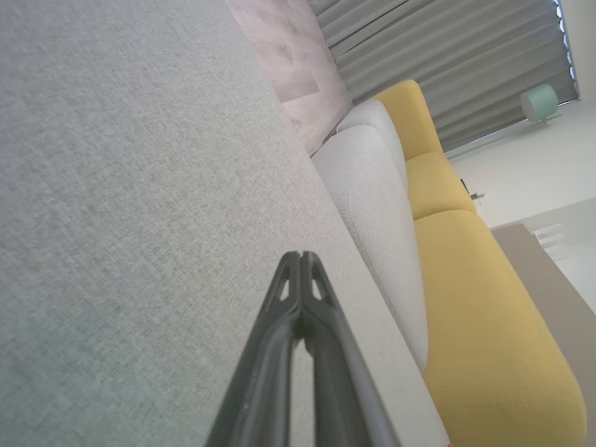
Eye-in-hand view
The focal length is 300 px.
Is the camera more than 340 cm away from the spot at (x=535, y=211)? no
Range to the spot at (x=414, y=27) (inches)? around 118.6 in
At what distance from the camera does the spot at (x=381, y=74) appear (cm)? around 325.8 cm
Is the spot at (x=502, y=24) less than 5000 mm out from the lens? yes
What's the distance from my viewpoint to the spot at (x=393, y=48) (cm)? around 313.1 cm
